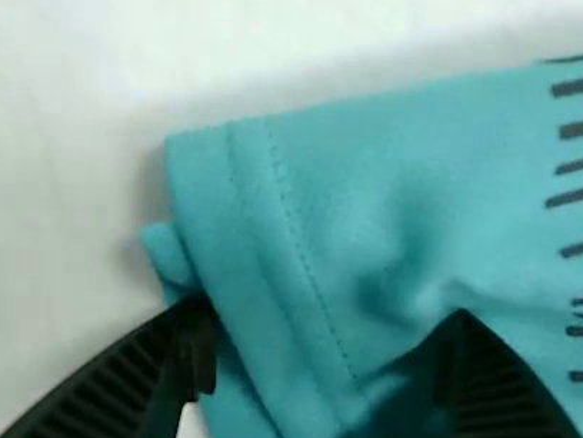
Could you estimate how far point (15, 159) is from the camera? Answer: 11.9 centimetres
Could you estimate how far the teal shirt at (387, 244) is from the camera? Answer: 12.0 centimetres
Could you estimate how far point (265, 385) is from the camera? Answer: 12.7 centimetres
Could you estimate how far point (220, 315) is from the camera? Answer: 12.2 centimetres
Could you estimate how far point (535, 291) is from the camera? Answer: 12.3 centimetres
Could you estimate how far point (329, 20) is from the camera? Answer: 11.7 centimetres
